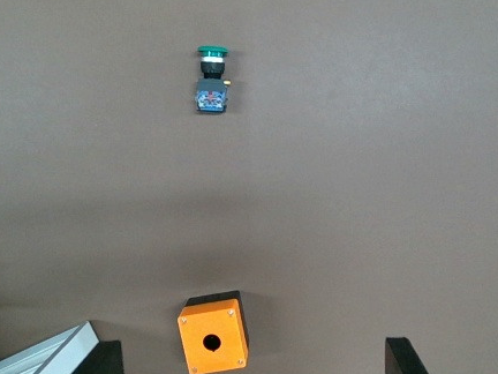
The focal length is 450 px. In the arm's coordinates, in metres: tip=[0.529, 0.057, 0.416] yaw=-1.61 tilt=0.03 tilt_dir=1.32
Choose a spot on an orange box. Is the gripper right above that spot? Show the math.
Orange box: at (213, 333)
Going straight down, the gripper lands at: (282, 194)
Gap right in the picture: about -0.084 m
Gap up in the picture: about -0.163 m
Picture right, in the arm's axes = (cos(yaw), sin(yaw)) = (cos(-1.61), sin(-1.61)) = (-0.039, -0.999)
Picture up, in the arm's axes = (-sin(yaw), cos(yaw)) = (0.999, -0.039)
Move = gap right * picture right + gap up * picture up = -0.084 * (-0.039, -0.999) + (-0.163) * (0.999, -0.039) = (-0.160, 0.090) m
Target = tip + move = (0.529, 0.057) + (-0.160, 0.090) = (0.369, 0.147) m
Distance to move = sqrt((-0.160)^2 + 0.090^2) = 0.184 m
Lined up (within 0.02 m)? 0.184 >= 0.02, so no
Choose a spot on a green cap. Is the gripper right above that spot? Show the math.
Green cap: at (208, 50)
Going straight down, the gripper lands at: (282, 194)
Gap right in the picture: about -0.087 m
Gap up in the picture: about 0.180 m
Picture right, in the arm's axes = (cos(yaw), sin(yaw)) = (cos(-1.61), sin(-1.61)) = (-0.039, -0.999)
Picture up, in the arm's axes = (-sin(yaw), cos(yaw)) = (0.999, -0.039)
Move = gap right * picture right + gap up * picture up = -0.087 * (-0.039, -0.999) + 0.180 * (0.999, -0.039) = (0.183, 0.080) m
Target = tip + move = (0.529, 0.057) + (0.183, 0.080) = (0.712, 0.137) m
Distance to move = sqrt(0.183^2 + 0.080^2) = 0.200 m
Lined up (within 0.02 m)? 0.200 >= 0.02, so no
